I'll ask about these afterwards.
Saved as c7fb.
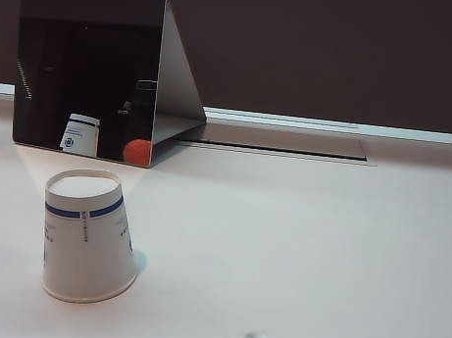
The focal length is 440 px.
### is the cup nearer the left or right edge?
Left

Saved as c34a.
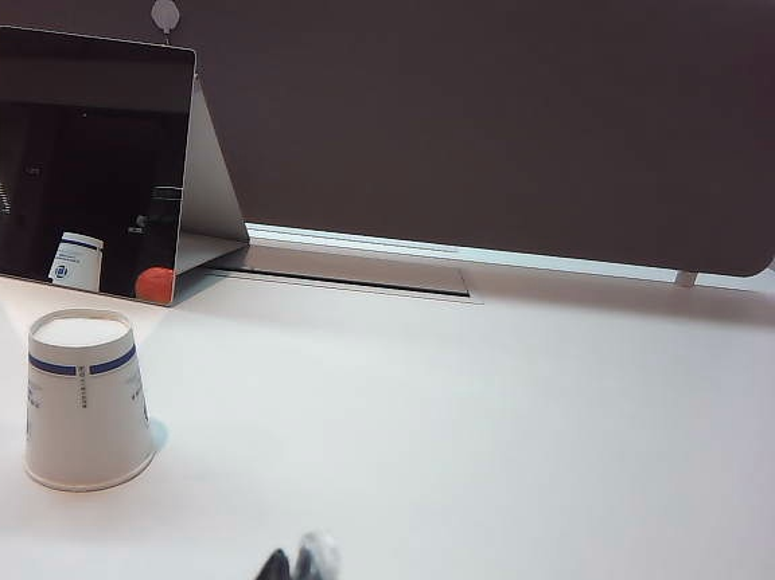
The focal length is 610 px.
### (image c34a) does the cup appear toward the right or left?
Left

